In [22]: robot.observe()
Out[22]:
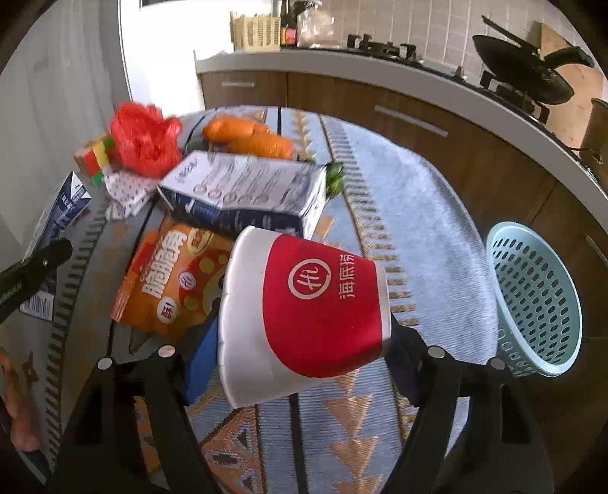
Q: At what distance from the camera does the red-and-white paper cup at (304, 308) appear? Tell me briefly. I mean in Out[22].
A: 92 mm or so.
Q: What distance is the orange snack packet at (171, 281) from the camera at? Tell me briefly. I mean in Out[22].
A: The orange snack packet at (171, 281) sits about 121 mm away.
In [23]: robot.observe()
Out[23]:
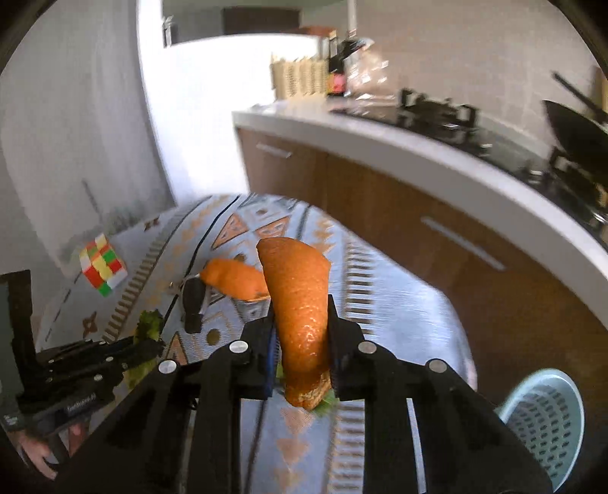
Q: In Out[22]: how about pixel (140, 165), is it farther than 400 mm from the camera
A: no
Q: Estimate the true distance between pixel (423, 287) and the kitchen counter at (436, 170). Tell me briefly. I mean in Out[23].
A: That's roughly 148 mm.
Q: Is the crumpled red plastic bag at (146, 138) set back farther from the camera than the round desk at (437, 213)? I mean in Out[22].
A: no
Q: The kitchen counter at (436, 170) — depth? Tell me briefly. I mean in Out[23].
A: I'd estimate 252 mm.
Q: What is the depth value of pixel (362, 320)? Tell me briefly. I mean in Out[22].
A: Roughly 86 mm from the viewpoint.
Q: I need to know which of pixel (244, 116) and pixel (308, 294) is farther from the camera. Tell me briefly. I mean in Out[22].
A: Probably pixel (244, 116).
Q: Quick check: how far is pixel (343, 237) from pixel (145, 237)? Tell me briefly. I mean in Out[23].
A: That's roughly 303 mm.
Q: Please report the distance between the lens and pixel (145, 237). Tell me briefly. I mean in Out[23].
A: Maybe 315 mm.
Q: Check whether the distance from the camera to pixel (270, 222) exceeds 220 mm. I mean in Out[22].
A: no
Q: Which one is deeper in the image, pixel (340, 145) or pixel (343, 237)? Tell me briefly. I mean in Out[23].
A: Farther: pixel (340, 145)
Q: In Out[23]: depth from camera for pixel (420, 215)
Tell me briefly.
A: About 317 mm from the camera.
